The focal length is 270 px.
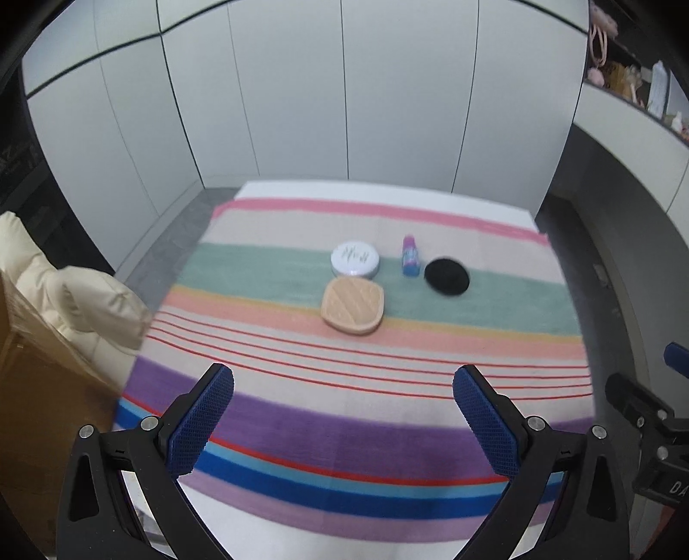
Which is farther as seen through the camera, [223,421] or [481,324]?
[481,324]

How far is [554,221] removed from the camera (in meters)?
1.088

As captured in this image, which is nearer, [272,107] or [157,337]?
[157,337]

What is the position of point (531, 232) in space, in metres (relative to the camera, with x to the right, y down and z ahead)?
(0.318, -0.098, 0.353)

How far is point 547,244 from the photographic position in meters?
0.336

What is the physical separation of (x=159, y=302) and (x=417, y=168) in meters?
1.195

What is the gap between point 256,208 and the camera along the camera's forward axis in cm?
40.3

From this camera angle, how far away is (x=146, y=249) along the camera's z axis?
1.056 m

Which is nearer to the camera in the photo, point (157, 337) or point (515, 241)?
point (157, 337)

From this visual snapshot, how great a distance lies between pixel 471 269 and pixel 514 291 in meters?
0.065

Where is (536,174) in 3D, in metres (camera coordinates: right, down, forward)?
(0.815, -0.488, 0.805)

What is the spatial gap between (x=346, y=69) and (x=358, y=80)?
6.9cm

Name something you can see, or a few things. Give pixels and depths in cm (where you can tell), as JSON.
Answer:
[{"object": "cream cushioned chair", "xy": [82, 302]}, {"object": "cardboard box", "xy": [30, 388]}, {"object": "black round puff", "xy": [446, 276], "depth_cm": 29.2}, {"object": "peach quilted compact", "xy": [353, 305], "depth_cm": 26.4}, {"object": "striped cloth", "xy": [302, 414], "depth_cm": 21.6}, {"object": "white round tin", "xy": [355, 257], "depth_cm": 30.3}]

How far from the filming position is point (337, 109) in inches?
34.23

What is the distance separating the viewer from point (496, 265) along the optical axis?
311 mm

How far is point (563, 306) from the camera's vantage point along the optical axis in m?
0.264

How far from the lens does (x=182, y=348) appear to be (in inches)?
10.02

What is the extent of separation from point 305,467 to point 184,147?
1550 mm
